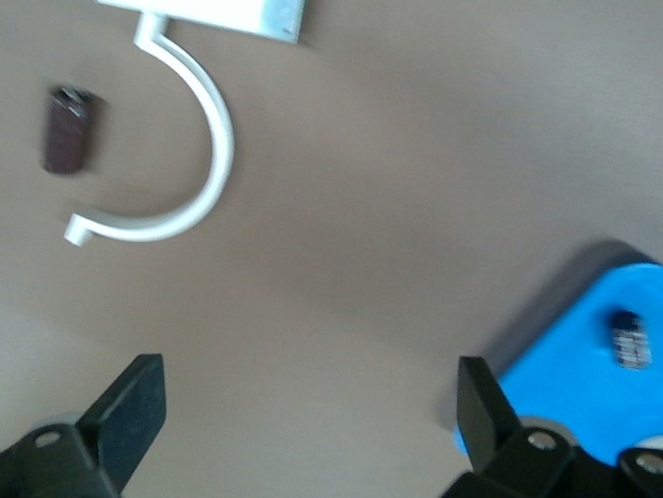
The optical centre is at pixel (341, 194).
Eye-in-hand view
### Taking the camera as the origin, where is the curved white plastic bracket? Express it as x, y, z in cm along x right, y down, z forward.
(-20.1, 2.2, 39.3)

### in camera coordinates (x right, y down, z forward), what is the position of the dark maroon capacitor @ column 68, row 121? use cm.
(-19.8, -5.3, 35.8)

